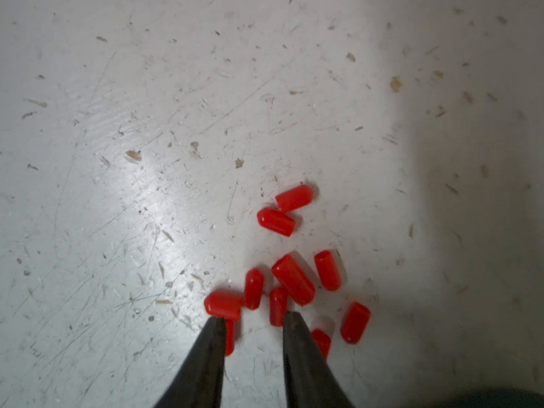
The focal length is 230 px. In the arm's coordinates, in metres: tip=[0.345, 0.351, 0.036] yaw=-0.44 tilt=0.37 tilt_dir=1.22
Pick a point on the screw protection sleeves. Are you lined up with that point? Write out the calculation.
Screw protection sleeves: pixel (293, 278)
Going straight down, the gripper lands at: (250, 301)
Gap right in the picture ≈ 0.021 m
Gap up in the picture ≈ 0.014 m
Picture right, in the arm's axes = (cos(yaw), sin(yaw)) = (cos(-0.44), sin(-0.44)) = (0.905, -0.426)
Picture up, in the arm's axes = (-sin(yaw), cos(yaw)) = (0.426, 0.905)
Move = gap right × picture right + gap up × picture up = 0.021 × (0.905, -0.426) + 0.014 × (0.426, 0.905) = (0.025, 0.004) m
New position = tip + move = (0.345, 0.351) + (0.025, 0.004) = (0.370, 0.355) m
Length of the move = √(0.025² + 0.004²) = 0.025 m
Lined up (within 0.02 m)? 0.025 ≥ 0.02, so no
